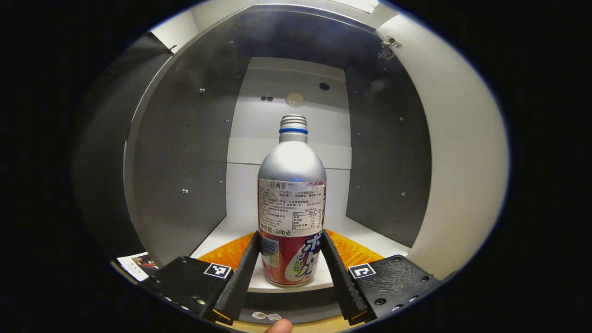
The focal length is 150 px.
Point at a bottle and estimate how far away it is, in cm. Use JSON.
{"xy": [292, 203], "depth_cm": 9.5}
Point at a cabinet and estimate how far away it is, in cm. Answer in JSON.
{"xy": [185, 152], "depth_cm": 15.2}
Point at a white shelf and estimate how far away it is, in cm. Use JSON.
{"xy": [370, 237], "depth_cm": 24.7}
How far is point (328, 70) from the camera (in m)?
0.425
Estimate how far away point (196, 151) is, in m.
0.186
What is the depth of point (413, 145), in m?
0.190
